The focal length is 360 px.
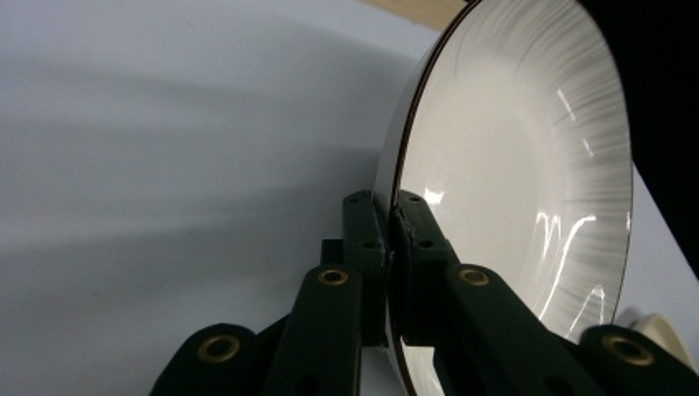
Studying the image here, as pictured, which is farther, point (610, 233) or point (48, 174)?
point (610, 233)

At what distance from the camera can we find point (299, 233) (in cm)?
17.4

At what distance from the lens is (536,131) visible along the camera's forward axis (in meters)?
0.199

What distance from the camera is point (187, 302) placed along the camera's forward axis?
0.454 feet

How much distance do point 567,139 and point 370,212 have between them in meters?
0.160

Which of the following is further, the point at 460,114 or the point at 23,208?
the point at 460,114

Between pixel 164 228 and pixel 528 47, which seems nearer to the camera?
pixel 164 228

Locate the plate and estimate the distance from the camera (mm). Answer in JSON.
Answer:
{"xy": [510, 165], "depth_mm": 196}

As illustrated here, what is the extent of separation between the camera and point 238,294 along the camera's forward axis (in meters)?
0.150

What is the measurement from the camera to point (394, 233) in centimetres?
9.5

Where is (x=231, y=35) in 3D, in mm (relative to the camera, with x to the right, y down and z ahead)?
(-62, -85, 186)

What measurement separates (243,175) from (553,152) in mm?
171

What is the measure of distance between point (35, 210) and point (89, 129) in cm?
3.5

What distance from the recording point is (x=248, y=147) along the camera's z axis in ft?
0.564

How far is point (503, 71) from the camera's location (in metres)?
0.180

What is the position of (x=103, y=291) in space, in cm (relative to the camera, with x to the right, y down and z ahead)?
(-8.6, 3.3, 12.4)

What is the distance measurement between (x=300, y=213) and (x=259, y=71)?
0.259 ft

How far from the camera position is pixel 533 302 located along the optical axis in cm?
20.2
